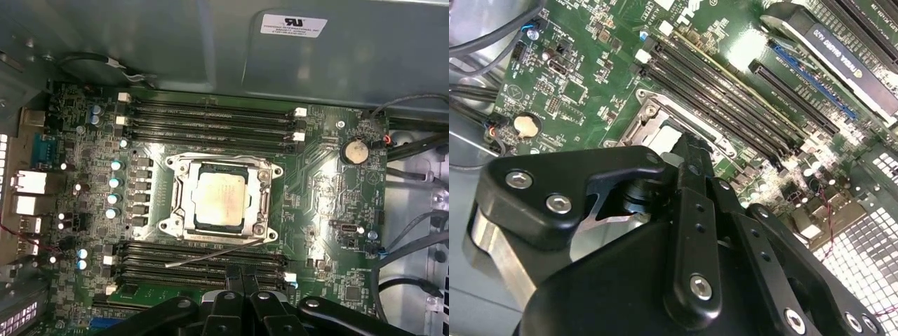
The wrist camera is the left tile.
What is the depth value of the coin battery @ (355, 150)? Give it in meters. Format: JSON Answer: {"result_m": 0.24}
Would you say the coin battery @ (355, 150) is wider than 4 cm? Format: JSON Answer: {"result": false}
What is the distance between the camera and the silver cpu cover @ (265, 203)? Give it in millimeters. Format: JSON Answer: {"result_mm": 236}
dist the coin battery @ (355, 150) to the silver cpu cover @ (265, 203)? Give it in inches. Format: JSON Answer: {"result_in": 4}
